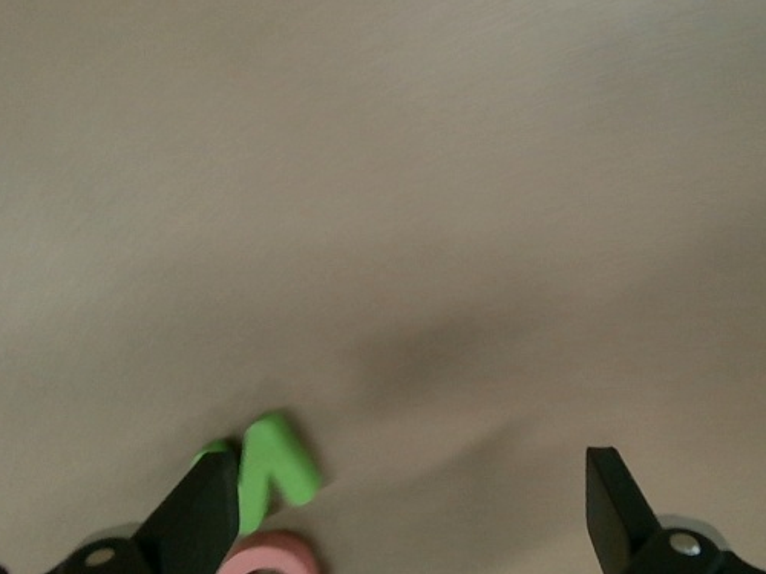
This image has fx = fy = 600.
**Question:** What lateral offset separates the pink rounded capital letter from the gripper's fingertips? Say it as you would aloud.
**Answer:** Left by forty-five millimetres.

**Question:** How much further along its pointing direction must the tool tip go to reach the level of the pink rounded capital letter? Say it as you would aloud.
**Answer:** Twenty-four millimetres.

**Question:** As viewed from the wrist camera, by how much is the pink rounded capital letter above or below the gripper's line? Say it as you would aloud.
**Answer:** Down by forty-four millimetres.

